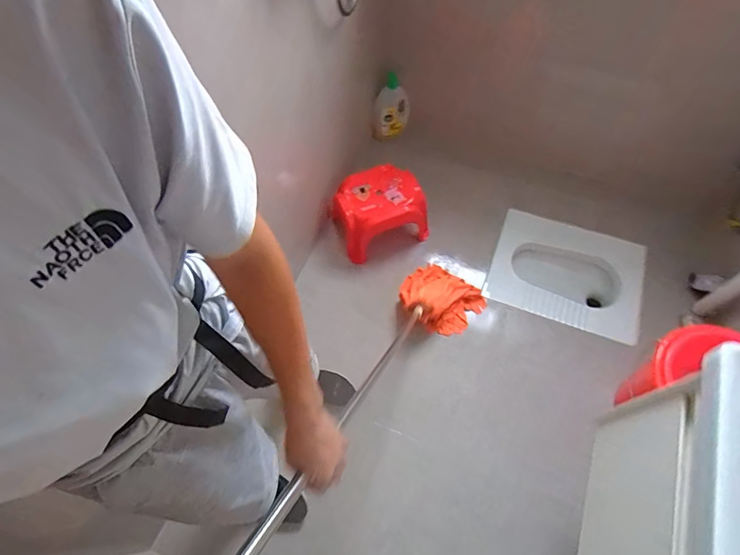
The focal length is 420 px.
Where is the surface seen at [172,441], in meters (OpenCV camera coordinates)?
(-0.250, 0.207, 0.530)

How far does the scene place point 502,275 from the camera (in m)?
1.812

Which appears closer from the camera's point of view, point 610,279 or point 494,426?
point 494,426

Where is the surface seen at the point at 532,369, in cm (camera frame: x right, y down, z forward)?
(55.8, 31.7, 144.5)

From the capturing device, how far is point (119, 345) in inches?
12.44

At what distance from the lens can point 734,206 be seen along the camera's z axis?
156.5 cm

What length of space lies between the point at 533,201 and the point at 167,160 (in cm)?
211.2

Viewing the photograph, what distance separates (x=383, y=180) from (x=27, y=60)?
4.842ft

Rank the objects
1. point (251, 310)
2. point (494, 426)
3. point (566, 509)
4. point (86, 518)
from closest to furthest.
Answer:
point (251, 310) → point (86, 518) → point (566, 509) → point (494, 426)

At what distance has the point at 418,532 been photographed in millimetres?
1289

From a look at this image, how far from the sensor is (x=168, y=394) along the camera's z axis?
0.476m

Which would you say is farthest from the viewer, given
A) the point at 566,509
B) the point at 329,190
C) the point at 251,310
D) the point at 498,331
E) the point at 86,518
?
the point at 329,190

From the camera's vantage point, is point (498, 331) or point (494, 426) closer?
point (494, 426)

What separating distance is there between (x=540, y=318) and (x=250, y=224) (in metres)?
1.411

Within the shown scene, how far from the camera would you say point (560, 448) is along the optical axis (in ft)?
4.247

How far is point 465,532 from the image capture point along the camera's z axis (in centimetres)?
126.9

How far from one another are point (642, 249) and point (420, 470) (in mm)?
1201

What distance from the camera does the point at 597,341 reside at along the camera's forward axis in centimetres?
148.3

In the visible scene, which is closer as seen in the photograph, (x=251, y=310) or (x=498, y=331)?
(x=251, y=310)

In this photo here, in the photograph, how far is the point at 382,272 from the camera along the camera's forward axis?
1682 mm

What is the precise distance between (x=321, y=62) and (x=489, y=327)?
115.6cm

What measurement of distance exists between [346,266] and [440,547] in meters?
1.021

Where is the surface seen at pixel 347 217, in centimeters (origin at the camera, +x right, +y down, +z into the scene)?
(-8.6, -23.1, 162.0)
